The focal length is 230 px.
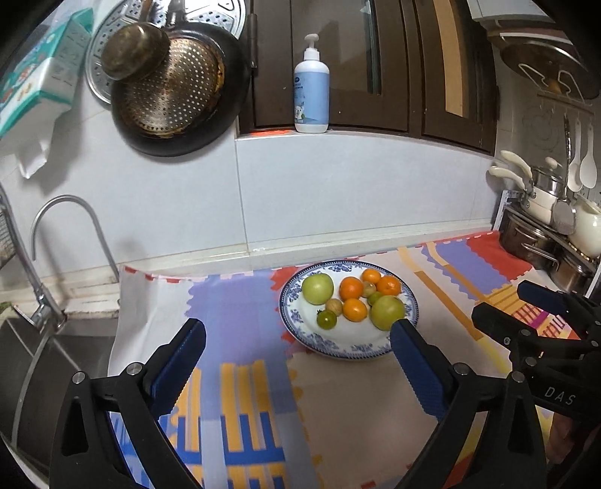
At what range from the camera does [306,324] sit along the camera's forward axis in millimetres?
315

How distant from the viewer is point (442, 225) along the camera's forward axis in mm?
496

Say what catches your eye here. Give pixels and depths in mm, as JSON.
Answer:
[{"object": "blue-and-white plate", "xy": [330, 344], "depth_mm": 280}, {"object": "soap bottle", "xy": [310, 90], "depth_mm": 303}]

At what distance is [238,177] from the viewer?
35.1 cm

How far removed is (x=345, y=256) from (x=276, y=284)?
152 mm

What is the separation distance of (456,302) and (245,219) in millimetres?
409

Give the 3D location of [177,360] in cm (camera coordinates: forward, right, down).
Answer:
(7.7, -4.8, 4.2)

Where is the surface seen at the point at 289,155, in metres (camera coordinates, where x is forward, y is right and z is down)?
(0.350, -0.014, -0.161)

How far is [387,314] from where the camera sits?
0.283 metres

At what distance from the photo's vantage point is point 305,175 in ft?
1.226

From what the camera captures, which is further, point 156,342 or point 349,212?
point 349,212

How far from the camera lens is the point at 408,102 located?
1.281ft

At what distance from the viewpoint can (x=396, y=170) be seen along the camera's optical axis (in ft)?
1.315

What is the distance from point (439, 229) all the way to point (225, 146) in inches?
19.74

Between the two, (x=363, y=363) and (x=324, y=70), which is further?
(x=324, y=70)

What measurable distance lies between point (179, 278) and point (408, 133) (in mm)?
573

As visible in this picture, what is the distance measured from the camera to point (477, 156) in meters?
0.415
